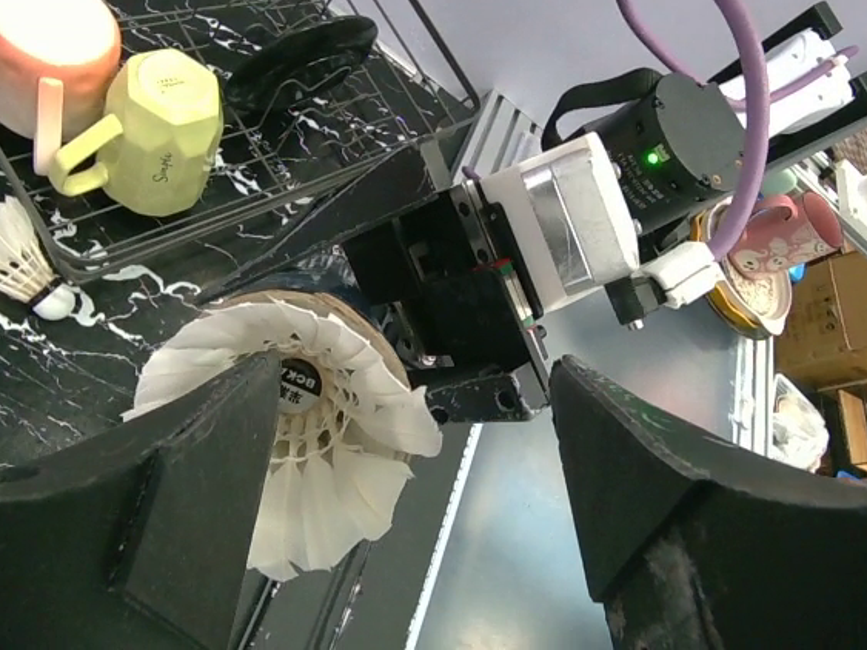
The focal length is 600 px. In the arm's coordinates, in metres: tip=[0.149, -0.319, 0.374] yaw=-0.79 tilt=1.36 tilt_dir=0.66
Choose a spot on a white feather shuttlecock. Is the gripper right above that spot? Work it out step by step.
White feather shuttlecock: pixel (330, 442)
Where the gripper would land: (401, 370)
Gap right in the picture ~ -0.008 m
Gap up in the picture ~ -0.015 m
Picture right, in the arm's axes = (cos(yaw), sin(yaw)) = (cos(-0.79), sin(-0.79)) = (0.704, -0.710)
Picture up, in the arm's axes = (-sin(yaw), cos(yaw)) = (0.710, 0.704)
Move = gap right * picture right + gap up * picture up = -0.008 * (0.704, -0.710) + (-0.015) * (0.710, 0.704) = (-0.016, -0.005) m
Goal = tip + move = (0.149, -0.319) + (-0.016, -0.005) = (0.133, -0.324) m
Distance to move = sqrt((-0.016)**2 + (-0.005)**2) = 0.017 m
Lined up (within 0.02 m)? 0.017 < 0.02, so yes
